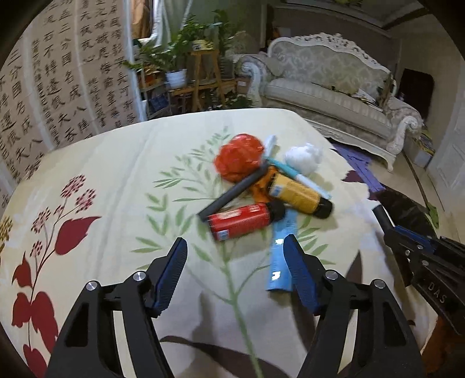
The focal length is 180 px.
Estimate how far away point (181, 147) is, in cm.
25.9
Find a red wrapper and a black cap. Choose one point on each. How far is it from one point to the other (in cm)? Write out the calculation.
Red wrapper: at (239, 156), depth ≈ 17.9 cm
Black cap: at (323, 210), depth ≈ 16.1 cm
Offset in the image plane ≈ 9.9 cm
Depth offset = 17.9 - 16.1 = 1.8 cm
Straight-line distance = √(offset in the image plane² + depth offset²) = √(9.9² + 1.8²) = 10.1 cm
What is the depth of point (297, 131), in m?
0.30
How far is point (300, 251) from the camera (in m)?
0.09
